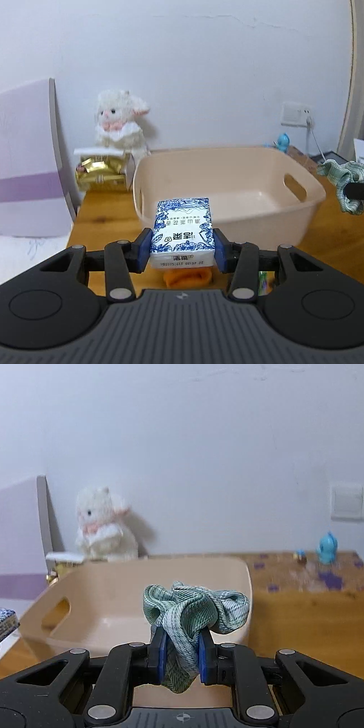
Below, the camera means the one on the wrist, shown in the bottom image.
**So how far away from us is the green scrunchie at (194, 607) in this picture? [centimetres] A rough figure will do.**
Roughly 13cm.

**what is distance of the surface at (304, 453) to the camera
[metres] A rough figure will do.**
About 0.55m.

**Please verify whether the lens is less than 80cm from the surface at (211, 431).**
yep

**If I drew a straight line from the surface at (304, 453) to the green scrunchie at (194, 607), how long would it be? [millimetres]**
About 568mm.

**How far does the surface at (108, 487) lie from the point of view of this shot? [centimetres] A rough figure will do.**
The surface at (108, 487) sits about 69cm away.

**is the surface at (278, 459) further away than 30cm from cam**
yep

